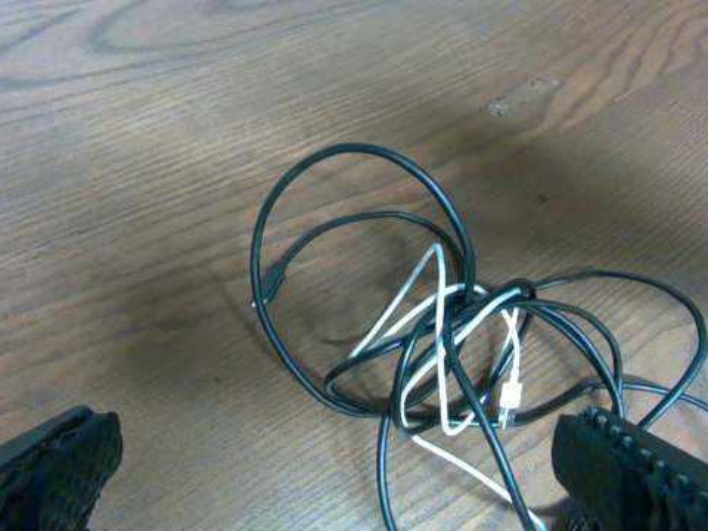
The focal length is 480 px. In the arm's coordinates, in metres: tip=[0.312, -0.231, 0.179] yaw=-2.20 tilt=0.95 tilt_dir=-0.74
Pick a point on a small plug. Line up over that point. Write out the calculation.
Small plug: pixel (509, 398)
Spot straight below the gripper: (285, 485)
Error right in the image ≈ 0.136 m
Error up in the image ≈ 0.052 m
Image right, in the arm's axes = (cos(yaw), sin(yaw)) = (cos(-2.20), sin(-2.20)) = (-0.589, -0.808)
Image up, in the arm's axes = (-sin(yaw), cos(yaw)) = (0.808, -0.589)
Move = error right · image right + error up · image up = 0.136 · (-0.589, -0.808) + 0.052 · (0.808, -0.589) = (-0.038, -0.141) m
Goal = tip + move = (0.312, -0.231) + (-0.038, -0.141) = (0.274, -0.372) m
Length of the move = √((-0.038)² + (-0.141)²) = 0.146 m
Lined up before moving (within 0.02 m)? 0.146 ≥ 0.02, so no
